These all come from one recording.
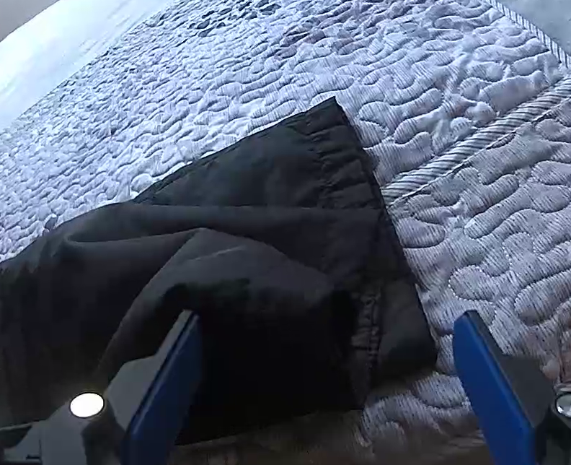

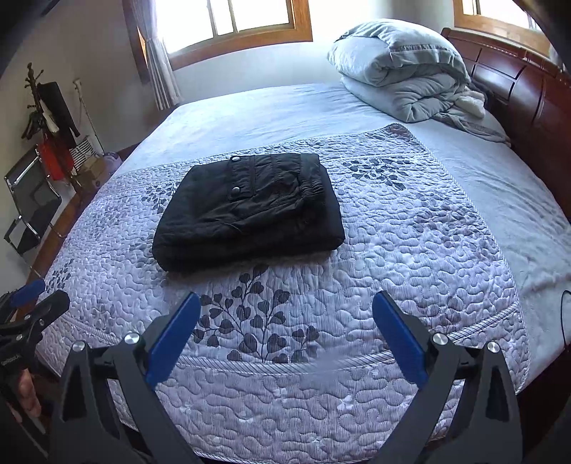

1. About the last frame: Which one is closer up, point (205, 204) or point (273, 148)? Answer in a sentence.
In the depth comparison of point (205, 204) and point (273, 148), the closer one is point (205, 204).
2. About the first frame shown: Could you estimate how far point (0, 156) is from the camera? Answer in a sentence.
Point (0, 156) lies at roughly 67.6 centimetres from the camera.
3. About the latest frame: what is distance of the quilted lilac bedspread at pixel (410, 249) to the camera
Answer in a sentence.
Seen from the camera, the quilted lilac bedspread at pixel (410, 249) lies at a depth of 33.9 centimetres.
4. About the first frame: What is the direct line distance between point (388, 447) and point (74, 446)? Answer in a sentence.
The distance separating point (388, 447) and point (74, 446) is roughly 16.0 centimetres.
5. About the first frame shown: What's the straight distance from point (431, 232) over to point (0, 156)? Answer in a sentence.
The distance separating point (431, 232) and point (0, 156) is roughly 75.4 centimetres.
